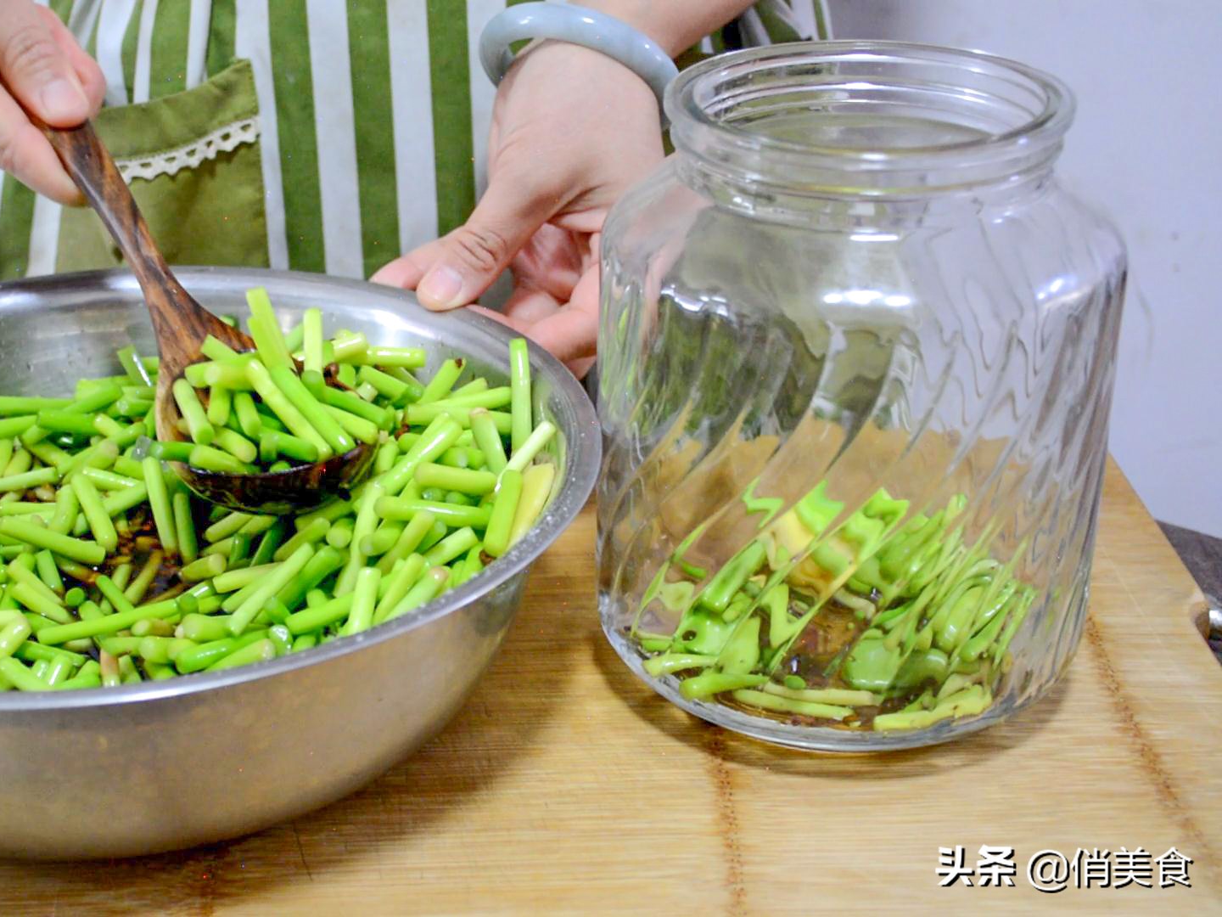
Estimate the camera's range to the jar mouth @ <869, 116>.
Roughly 67.0 centimeters
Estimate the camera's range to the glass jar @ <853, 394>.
Roughly 64.5 centimeters
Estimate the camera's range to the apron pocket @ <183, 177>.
Roughly 91.4 centimeters
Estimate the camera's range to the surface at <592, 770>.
Roughly 64.9 centimeters
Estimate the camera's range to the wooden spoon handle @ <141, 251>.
Roughly 75.1 centimeters
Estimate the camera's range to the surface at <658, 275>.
Roughly 64.4 centimeters
